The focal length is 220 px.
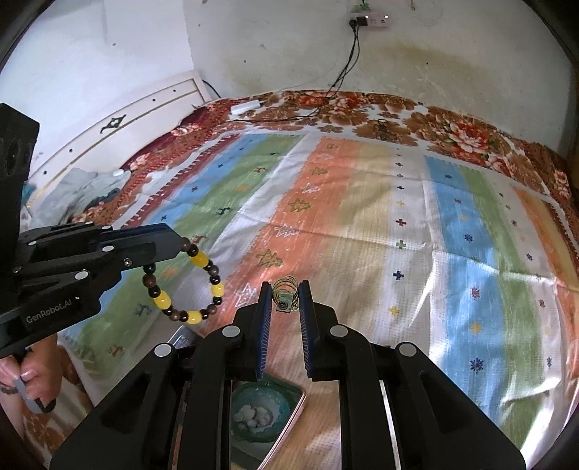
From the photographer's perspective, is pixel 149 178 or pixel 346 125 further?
pixel 346 125

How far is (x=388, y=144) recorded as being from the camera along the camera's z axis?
1.925 ft

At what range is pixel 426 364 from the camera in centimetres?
5.4

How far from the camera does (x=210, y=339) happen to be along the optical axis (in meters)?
0.072

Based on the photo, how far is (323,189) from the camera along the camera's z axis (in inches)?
17.70

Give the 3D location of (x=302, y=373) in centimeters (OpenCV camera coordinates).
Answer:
(1.6, 15.0, 21.2)

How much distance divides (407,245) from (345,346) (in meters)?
0.302

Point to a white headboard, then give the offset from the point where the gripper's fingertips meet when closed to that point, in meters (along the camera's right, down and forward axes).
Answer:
(119, 134), offset (-0.744, -0.489, 0.563)

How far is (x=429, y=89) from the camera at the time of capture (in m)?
0.647

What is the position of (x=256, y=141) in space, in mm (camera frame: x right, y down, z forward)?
(-103, -306, 666)

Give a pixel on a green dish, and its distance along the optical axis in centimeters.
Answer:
[259,409], 18.2 centimeters

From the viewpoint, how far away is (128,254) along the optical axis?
0.318 ft

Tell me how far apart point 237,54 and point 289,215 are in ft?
3.456

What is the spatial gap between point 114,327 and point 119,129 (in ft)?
2.936

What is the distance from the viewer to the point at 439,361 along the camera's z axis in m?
0.190

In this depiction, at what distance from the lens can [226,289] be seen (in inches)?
11.79

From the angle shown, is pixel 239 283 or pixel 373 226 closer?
pixel 239 283

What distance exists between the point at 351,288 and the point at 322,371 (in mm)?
233

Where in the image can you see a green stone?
(284, 298)
